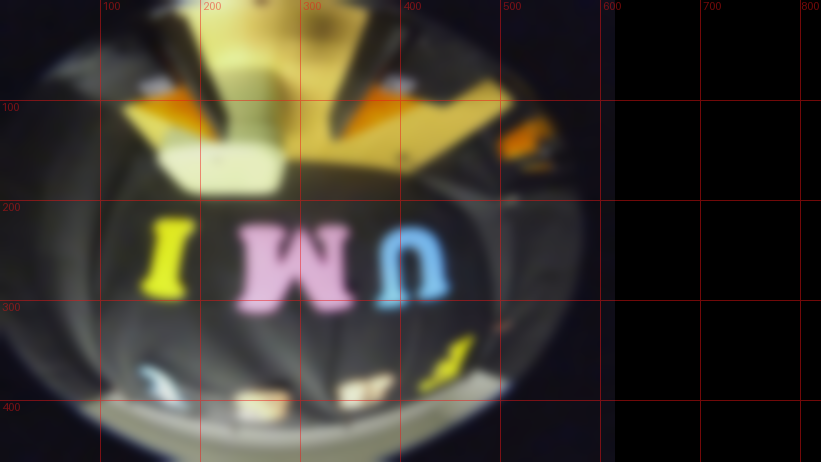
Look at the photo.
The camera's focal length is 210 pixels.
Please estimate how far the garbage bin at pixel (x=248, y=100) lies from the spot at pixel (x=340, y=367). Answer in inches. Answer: 32.4 inches
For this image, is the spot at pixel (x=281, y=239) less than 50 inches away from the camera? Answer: Yes
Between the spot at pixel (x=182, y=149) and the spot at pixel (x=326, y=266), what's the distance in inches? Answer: 20.8 inches
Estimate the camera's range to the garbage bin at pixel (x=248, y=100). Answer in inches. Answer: 10.0 inches
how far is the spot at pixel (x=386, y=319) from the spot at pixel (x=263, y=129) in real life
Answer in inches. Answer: 27.3 inches
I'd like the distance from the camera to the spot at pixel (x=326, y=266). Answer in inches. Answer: 24.9 inches
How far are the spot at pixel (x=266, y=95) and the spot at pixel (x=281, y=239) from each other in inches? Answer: 18.4 inches
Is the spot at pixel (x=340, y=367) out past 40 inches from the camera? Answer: No
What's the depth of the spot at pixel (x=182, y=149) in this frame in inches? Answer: 9.0 inches
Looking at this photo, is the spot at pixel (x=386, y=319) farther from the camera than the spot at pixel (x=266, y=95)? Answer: Yes
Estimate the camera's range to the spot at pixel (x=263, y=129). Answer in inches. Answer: 9.8 inches
